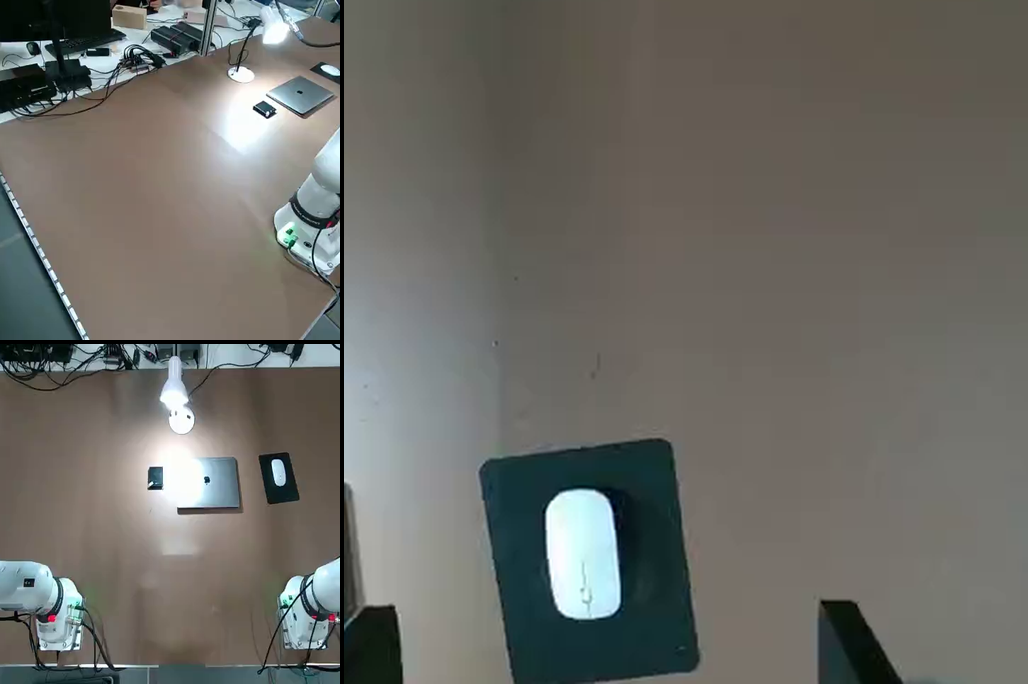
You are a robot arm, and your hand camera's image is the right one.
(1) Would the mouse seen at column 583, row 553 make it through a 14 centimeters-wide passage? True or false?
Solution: true
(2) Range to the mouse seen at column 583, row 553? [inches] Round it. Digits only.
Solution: 23
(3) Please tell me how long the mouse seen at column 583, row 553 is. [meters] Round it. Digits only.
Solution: 0.11
